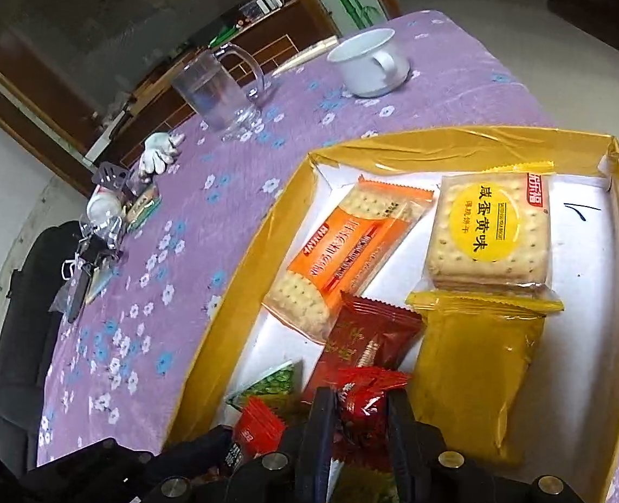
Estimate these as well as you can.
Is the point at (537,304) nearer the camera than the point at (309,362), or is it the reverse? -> The point at (537,304)
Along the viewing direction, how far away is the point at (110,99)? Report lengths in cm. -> 136.1 centimeters
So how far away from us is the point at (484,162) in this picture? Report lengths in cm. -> 19.1 centimeters
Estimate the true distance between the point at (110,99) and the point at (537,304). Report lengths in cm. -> 187.2 centimeters
